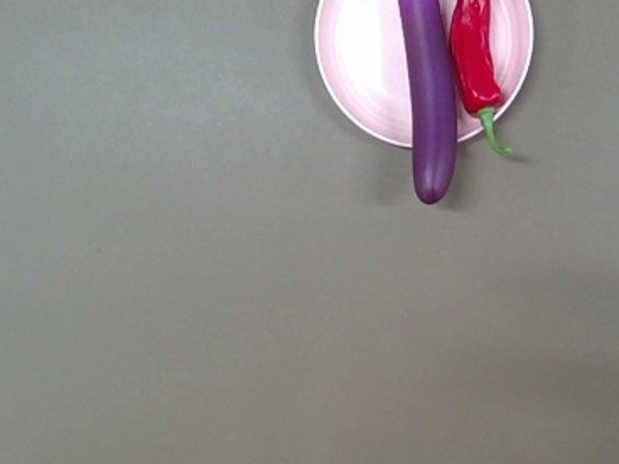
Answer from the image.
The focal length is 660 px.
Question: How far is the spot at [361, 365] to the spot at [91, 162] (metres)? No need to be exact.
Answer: ~0.33m

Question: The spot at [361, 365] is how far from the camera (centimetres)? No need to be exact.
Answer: Looks like 66cm.

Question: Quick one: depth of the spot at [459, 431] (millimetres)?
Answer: 649mm or so.

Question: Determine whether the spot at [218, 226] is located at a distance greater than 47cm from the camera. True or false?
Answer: true

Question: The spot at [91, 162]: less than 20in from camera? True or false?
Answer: false

